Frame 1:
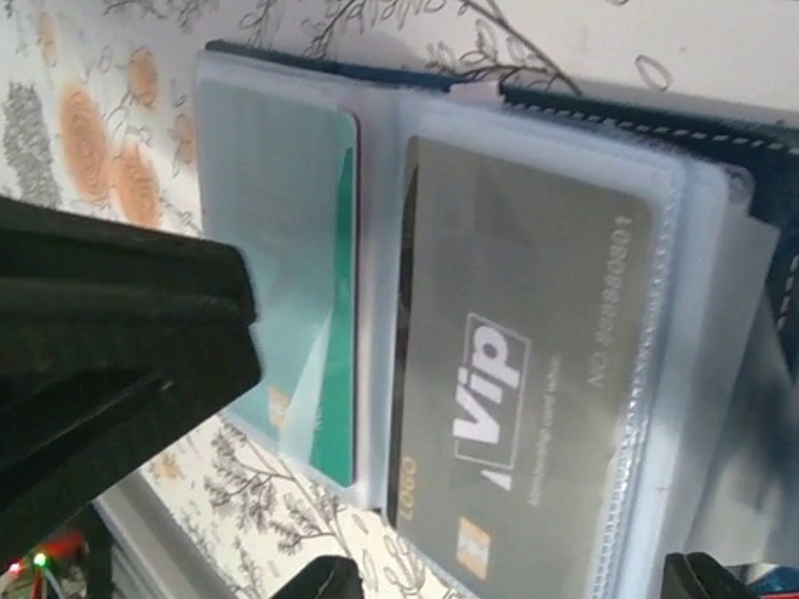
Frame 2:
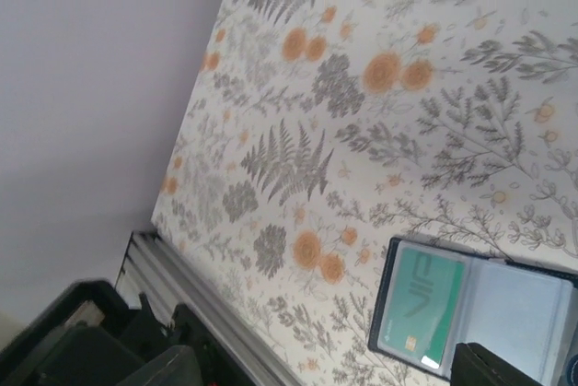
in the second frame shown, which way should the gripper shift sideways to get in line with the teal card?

right

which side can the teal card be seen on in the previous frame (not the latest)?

left

